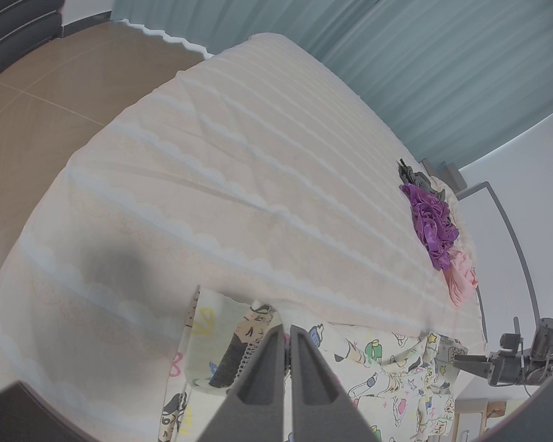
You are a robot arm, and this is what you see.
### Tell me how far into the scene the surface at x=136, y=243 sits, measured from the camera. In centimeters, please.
That's 13.6 centimeters.

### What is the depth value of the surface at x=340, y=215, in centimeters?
Estimated at 29.8 centimeters.

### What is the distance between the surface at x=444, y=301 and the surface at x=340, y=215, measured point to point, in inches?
Around 20.2 inches.

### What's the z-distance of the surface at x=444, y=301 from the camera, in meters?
It's 0.446 meters away.

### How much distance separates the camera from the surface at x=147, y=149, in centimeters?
It's roughly 17.4 centimeters from the lens.

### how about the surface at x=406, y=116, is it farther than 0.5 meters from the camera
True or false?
True.

